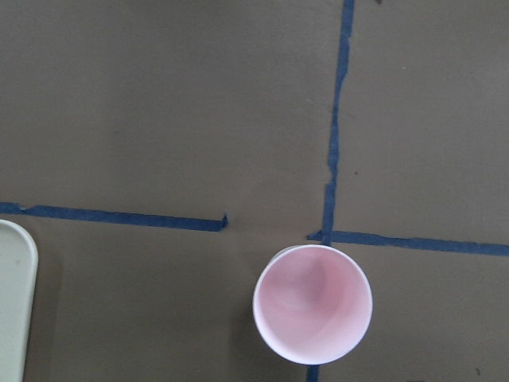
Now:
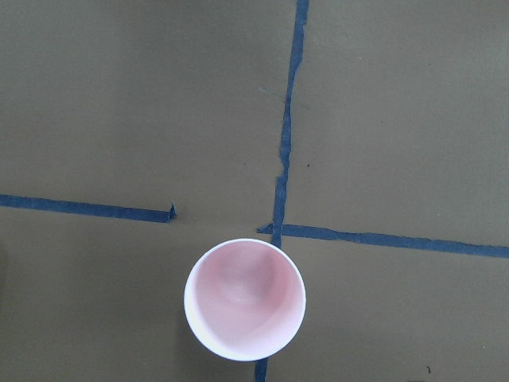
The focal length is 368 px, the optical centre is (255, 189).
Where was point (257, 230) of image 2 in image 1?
[307, 237]
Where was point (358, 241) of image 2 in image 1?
[406, 246]
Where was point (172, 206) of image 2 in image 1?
[224, 215]
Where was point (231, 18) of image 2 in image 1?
[278, 32]
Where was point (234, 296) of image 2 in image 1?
[286, 302]
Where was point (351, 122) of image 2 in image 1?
[397, 130]
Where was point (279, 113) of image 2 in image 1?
[326, 123]
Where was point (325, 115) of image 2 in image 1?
[371, 124]
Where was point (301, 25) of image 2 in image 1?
[346, 37]
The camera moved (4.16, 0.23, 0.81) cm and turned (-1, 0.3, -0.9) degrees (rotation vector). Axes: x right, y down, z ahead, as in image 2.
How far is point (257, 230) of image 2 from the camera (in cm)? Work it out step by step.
Same point in image 1: (307, 237)
Lens distortion: small
Without the rotation = (307, 237) rotated by (1, -0.3, 0.9) degrees = (304, 231)
Shift in x = 304 - 257 = 47 px
Pixels from centre = 304 - 255 = 49 px
Depth = (focal length * move right - pixels from centre * move ahead) / shift = (368 * 4.16 - 49 * 0.81) / 47 = (1530.88 - 39.69) / 47 = 1491.19 / 47 = 31.7 cm
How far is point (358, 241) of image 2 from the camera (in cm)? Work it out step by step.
Same point in image 1: (406, 246)
Lens distortion: small
Without the rotation = (406, 246) rotated by (1, -0.3, 0.9) degrees = (403, 242)
Shift in x = 403 - 358 = 45 px
Pixels from centre = 403 - 255 = 148 px
Depth = (focal length * move right - pixels from centre * move ahead) / shift = (368 * 4.16 - 148 * 0.81) / 45 = (1530.88 - 119.88) / 45 = 1411 / 45 = 31.4 cm
